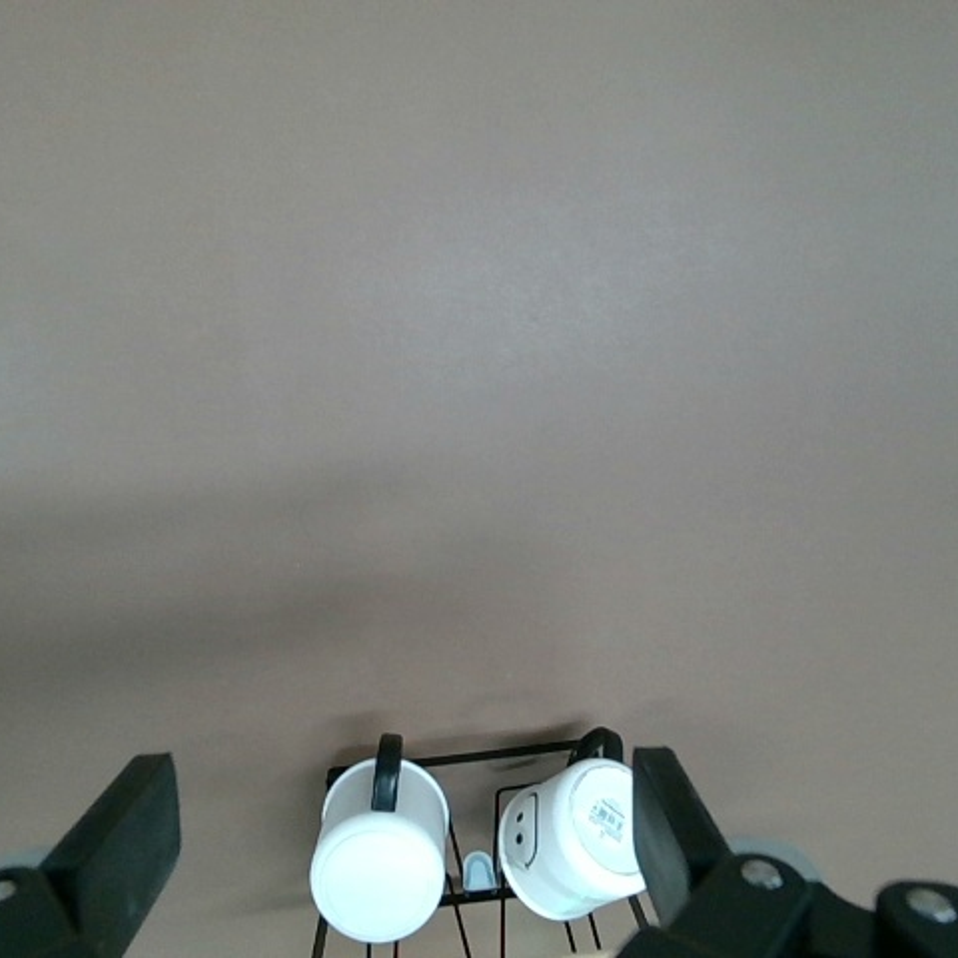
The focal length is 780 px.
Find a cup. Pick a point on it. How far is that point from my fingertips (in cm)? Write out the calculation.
Where the fingertips would meet: at (407, 763), depth ≈ 16.4 cm
Cup: at (384, 819), depth ≈ 48.9 cm
Ahead = object depth − fingertip depth = 48.9 − 16.4 = 32.5 cm
Right of the fingertips ≈ -3.6 cm
Down from the fingertips ≈ 15.5 cm
Straight-line distance = √(ahead² + right² + down²) = √(32.5² + (-3.6)² + 15.5²) = 36.2 cm
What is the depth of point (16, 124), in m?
0.558
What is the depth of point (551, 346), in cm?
59.6
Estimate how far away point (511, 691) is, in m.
0.633
